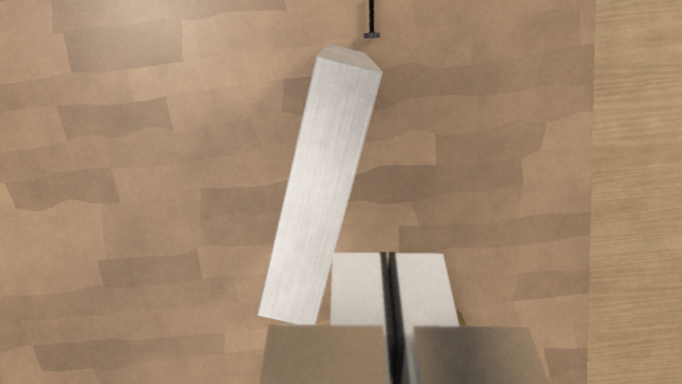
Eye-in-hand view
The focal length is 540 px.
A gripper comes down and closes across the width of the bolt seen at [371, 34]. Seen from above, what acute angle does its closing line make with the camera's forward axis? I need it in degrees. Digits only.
89

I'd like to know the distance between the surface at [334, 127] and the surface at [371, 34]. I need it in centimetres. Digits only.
22.5

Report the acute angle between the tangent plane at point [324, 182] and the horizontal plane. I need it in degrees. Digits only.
0

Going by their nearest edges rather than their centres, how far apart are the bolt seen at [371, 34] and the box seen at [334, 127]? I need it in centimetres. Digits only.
1.2

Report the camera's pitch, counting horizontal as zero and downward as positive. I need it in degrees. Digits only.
73

